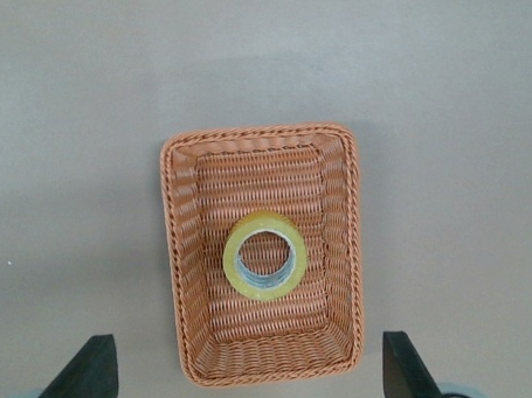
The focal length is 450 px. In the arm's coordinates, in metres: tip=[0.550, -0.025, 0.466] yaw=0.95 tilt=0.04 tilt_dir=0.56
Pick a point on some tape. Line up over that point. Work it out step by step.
Tape: pixel (257, 286)
Going straight down, the gripper lands at: (255, 176)
Offset right in the picture ≈ 0.000 m
Offset up in the picture ≈ -0.140 m
Picture right, in the arm's axes = (cos(yaw), sin(yaw)) = (cos(0.95), sin(0.95)) = (0.582, 0.813)
Picture up, in the arm's axes = (-sin(yaw), cos(yaw)) = (-0.813, 0.582)
Move = offset right · picture right + offset up · picture up = 0.000 · (0.582, 0.813) + (-0.140) · (-0.813, 0.582) = (0.114, -0.081) m
New position = tip + move = (0.550, -0.025) + (0.114, -0.081) = (0.664, -0.106) m
Distance to move = √(0.114² + (-0.081)²) = 0.140 m
Already lined up (within 0.02 m)? 0.140 ≥ 0.02, so no
